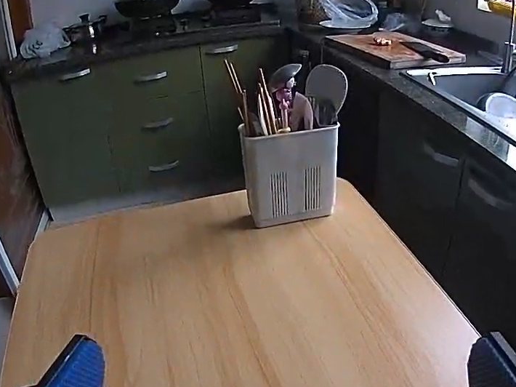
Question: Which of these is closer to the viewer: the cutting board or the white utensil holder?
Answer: The white utensil holder

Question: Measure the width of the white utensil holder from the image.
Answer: About 14.3 centimeters

